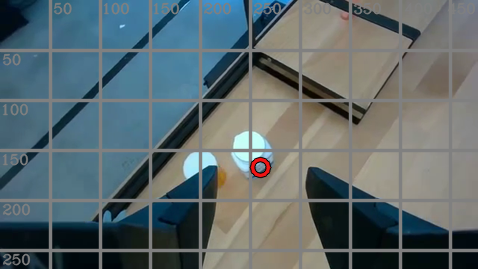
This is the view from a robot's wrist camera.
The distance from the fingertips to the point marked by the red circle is 0.22 meters.
